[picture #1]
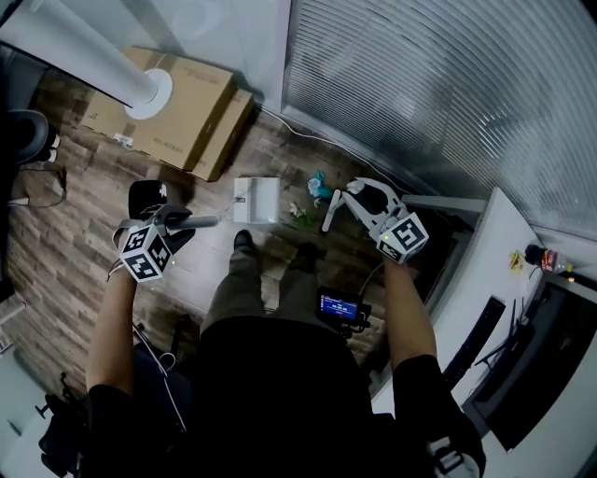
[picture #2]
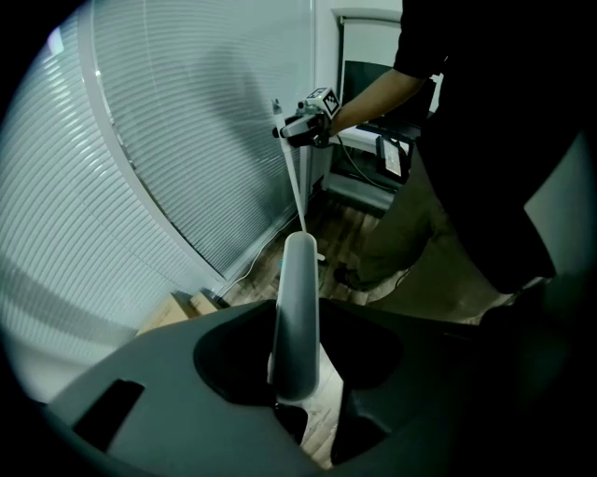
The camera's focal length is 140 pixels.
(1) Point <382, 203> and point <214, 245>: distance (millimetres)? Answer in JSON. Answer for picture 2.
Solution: {"value_mm": 1493}
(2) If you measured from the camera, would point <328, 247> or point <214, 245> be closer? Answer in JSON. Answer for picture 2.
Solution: {"value": "point <214, 245>"}
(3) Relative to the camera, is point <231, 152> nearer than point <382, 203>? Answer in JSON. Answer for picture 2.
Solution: {"value": true}
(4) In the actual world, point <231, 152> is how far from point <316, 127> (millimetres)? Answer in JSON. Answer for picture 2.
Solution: {"value_mm": 392}
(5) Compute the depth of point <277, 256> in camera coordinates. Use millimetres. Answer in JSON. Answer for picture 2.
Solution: {"value_mm": 962}
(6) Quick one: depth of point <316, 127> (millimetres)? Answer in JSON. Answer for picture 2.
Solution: {"value_mm": 318}
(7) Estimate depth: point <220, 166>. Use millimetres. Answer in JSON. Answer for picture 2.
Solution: {"value_mm": 500}
